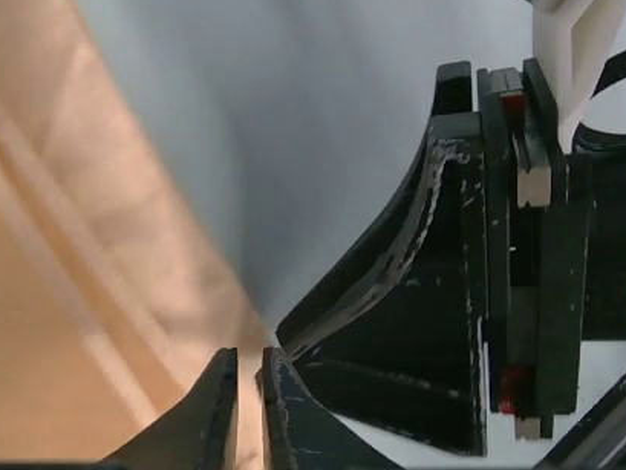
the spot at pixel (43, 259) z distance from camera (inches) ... 8.0
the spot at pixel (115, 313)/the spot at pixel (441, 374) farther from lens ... spot at pixel (115, 313)
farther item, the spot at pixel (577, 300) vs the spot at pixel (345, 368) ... spot at pixel (345, 368)
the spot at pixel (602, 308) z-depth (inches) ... 6.6
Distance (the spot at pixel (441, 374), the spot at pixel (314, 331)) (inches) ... 1.7
